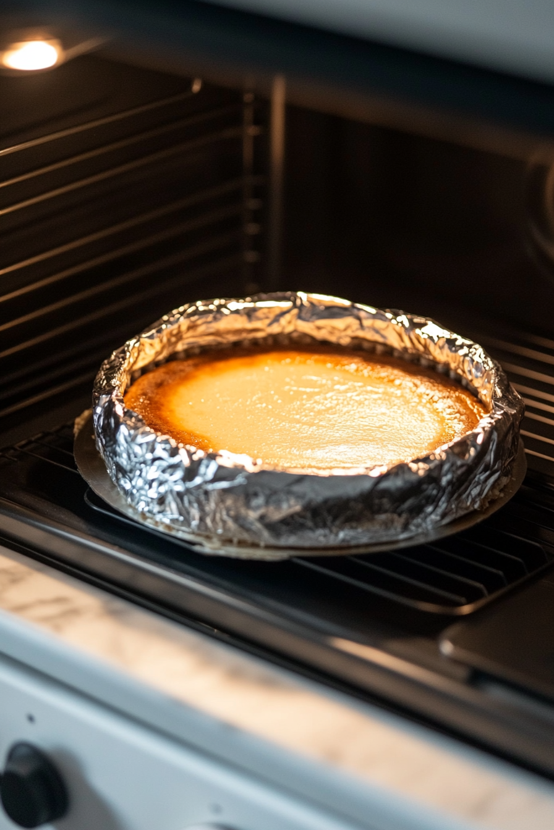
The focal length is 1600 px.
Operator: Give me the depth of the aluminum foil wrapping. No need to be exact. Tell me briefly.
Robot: From the lens, the aluminum foil wrapping is about 0.89 meters away.
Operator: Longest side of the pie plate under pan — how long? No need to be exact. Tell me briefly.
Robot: The longest side of the pie plate under pan is approximately 0.24 meters.
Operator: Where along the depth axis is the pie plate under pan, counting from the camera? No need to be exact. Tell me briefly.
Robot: The distance from the camera to the pie plate under pan is 0.90 meters.
